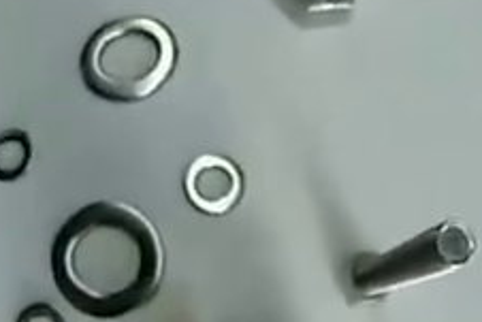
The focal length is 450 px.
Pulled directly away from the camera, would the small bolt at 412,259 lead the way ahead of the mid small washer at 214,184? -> no
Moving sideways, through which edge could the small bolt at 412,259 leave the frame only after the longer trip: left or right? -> left
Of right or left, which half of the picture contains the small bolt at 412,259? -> right
